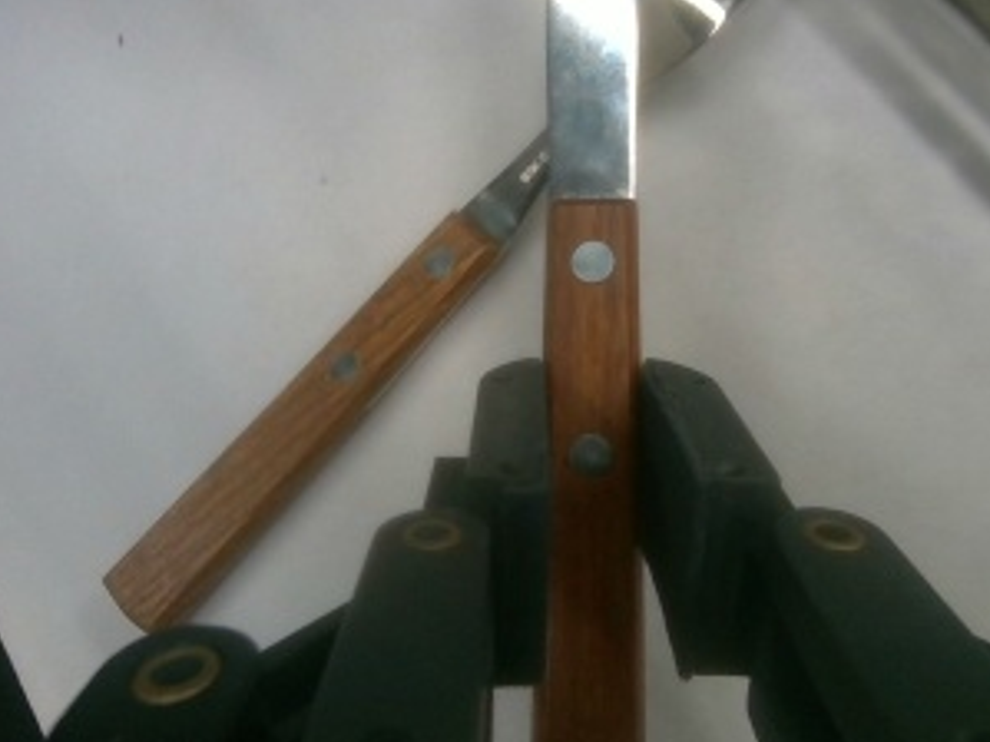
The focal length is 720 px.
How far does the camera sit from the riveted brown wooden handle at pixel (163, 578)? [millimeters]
133
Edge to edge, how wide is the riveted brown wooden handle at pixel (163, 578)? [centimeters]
1.4
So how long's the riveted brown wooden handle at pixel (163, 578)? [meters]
0.097
